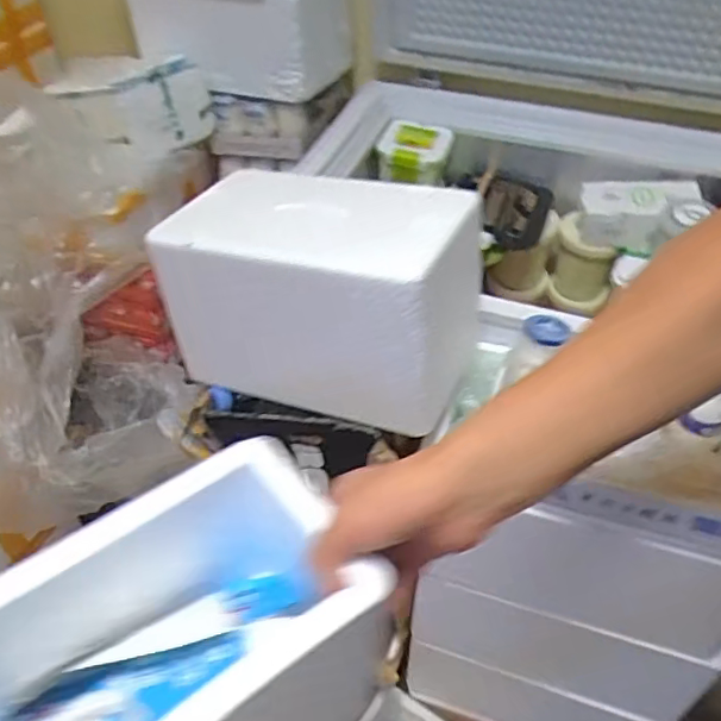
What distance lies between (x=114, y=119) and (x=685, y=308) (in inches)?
37.73

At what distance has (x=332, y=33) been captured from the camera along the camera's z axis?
1.13 metres

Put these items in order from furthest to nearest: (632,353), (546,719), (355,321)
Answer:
(546,719) → (355,321) → (632,353)

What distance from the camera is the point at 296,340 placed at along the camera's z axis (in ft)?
2.00

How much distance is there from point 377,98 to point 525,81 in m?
0.26

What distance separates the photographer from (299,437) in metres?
0.71

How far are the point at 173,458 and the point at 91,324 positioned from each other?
0.44 m

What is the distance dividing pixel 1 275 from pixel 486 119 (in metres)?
0.84

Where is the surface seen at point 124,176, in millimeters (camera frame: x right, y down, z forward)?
(-366, -285, 1030)

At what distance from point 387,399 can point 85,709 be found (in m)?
0.34

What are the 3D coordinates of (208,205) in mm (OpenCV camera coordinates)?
(-147, -150, 644)

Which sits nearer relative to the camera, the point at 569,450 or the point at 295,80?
the point at 569,450

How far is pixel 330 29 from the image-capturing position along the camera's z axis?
1.12m

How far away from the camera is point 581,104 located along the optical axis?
1.12 m

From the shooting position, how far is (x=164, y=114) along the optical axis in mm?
1083

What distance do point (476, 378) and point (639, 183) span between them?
59.8 cm

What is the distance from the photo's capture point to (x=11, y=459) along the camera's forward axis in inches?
36.34

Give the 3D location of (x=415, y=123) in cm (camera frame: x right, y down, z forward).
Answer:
(9.8, -42.1, 117.9)

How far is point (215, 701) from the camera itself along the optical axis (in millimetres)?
331

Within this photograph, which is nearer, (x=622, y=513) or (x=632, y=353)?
(x=632, y=353)

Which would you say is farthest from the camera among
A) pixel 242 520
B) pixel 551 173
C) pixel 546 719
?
pixel 551 173

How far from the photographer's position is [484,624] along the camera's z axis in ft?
2.43
